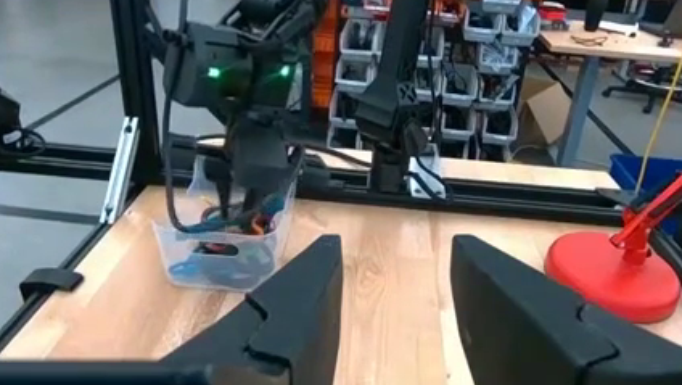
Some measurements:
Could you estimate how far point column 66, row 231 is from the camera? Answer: ~2.117 m
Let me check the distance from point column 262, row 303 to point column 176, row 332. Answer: ~0.491 m
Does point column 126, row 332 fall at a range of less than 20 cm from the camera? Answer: No
